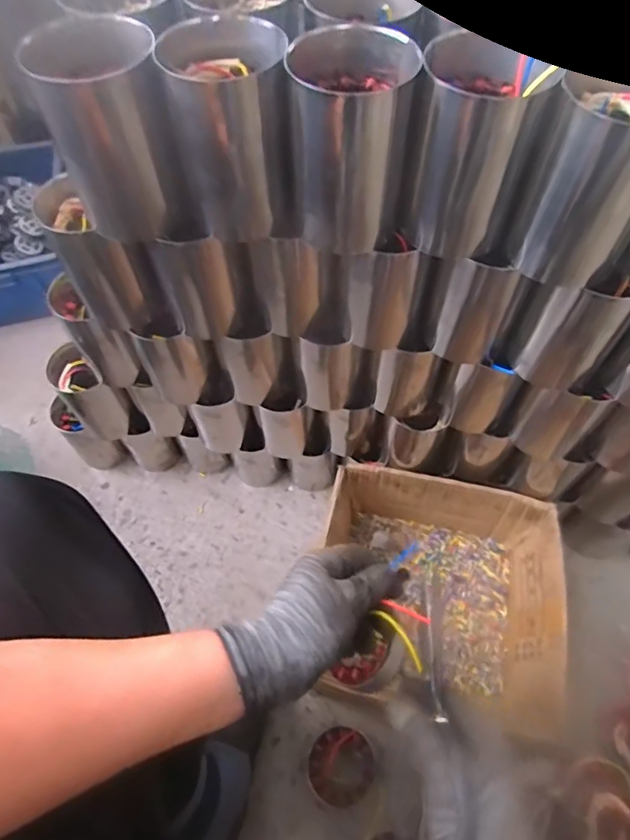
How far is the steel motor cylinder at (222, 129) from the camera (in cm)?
42.4
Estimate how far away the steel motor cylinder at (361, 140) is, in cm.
42.0
